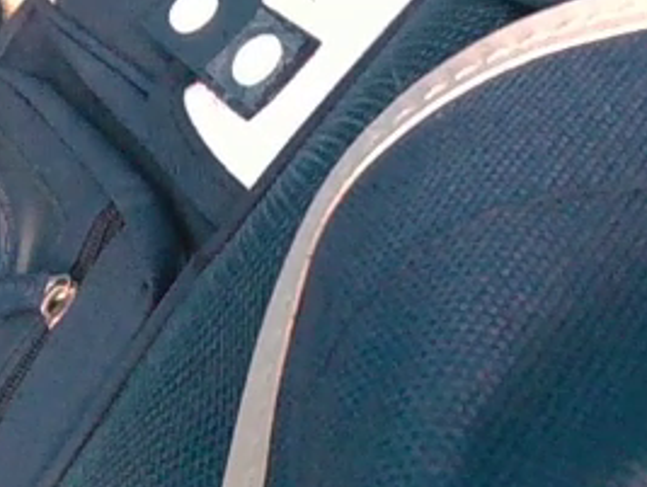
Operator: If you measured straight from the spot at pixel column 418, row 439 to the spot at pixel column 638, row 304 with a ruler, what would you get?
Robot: 2.1 centimeters
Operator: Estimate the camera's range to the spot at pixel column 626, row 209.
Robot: 8.5 centimeters
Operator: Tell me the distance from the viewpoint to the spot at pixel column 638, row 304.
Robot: 7.6 centimeters
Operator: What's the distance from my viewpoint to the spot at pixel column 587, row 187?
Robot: 8.8 centimeters
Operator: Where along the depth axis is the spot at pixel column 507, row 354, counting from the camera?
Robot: 7.7 centimeters
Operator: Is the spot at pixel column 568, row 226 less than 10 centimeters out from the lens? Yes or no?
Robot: Yes
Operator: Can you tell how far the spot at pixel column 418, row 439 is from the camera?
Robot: 7.5 centimeters
